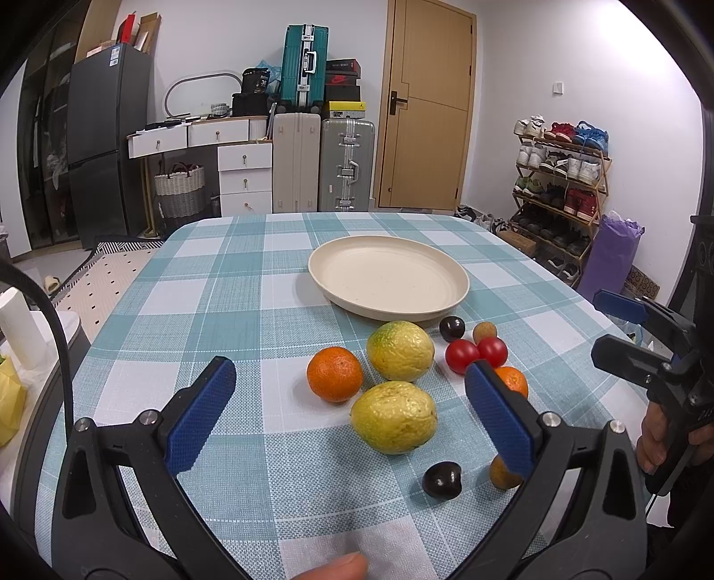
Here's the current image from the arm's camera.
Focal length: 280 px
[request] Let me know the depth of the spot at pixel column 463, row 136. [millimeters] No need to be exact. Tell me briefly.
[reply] Close to 2190mm.
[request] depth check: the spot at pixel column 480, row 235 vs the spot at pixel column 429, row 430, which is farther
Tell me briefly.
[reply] The spot at pixel column 480, row 235 is deeper.
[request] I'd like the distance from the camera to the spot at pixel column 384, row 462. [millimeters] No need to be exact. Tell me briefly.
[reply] It's roughly 145mm from the lens.
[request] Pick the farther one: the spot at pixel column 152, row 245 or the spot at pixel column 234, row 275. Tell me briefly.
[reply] The spot at pixel column 152, row 245 is the farther one.
